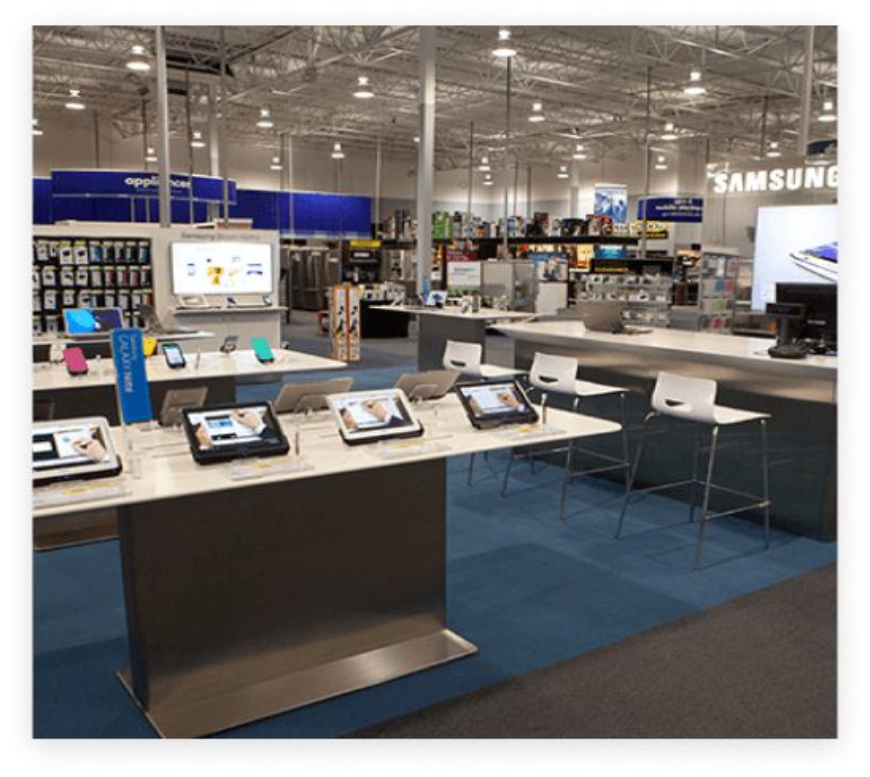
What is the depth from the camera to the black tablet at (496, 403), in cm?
329.7
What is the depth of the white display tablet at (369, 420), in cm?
301.4
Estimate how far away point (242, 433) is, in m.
2.732
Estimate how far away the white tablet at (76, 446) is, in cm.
245.1
